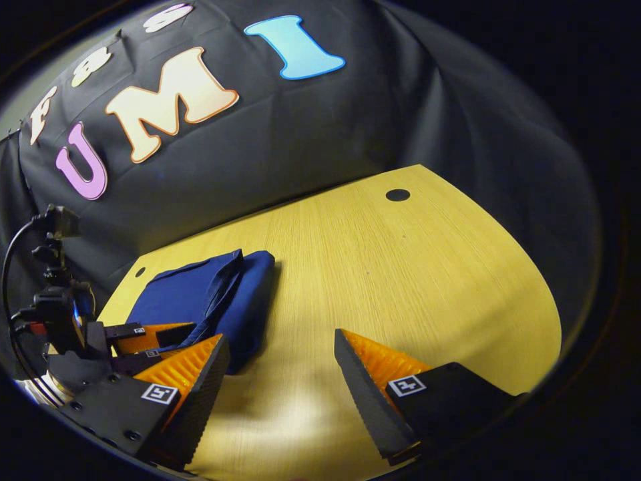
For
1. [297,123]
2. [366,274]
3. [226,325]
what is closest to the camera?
[226,325]

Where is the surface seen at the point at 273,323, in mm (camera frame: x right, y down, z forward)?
(-67, 143, 298)

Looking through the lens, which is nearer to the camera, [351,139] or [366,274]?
[366,274]

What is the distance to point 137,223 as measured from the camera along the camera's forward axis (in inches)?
20.22

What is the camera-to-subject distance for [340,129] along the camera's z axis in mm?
480

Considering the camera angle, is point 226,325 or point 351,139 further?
point 351,139

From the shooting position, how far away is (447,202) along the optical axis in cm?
42.8

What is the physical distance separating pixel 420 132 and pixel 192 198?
2.309ft

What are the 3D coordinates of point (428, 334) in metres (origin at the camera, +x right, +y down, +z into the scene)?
(0.143, 0.129, 0.222)

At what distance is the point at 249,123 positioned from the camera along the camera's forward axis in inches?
16.55

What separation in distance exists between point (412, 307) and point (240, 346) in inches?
9.42

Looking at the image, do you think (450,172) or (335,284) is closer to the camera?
(335,284)

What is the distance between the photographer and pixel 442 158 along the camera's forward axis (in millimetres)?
546

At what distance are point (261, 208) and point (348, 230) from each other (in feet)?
0.97

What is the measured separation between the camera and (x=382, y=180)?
56.7cm

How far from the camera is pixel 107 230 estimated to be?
479 mm

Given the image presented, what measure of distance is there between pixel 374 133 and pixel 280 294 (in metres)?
0.51

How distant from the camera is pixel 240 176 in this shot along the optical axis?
0.51m

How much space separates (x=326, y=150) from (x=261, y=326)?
1.572 feet

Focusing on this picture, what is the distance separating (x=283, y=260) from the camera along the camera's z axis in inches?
16.58

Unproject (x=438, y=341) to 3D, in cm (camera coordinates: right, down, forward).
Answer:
(15.5, 13.6, 21.0)

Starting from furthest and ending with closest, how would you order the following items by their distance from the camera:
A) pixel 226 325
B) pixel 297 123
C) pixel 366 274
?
pixel 297 123
pixel 366 274
pixel 226 325

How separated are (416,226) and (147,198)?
709 mm
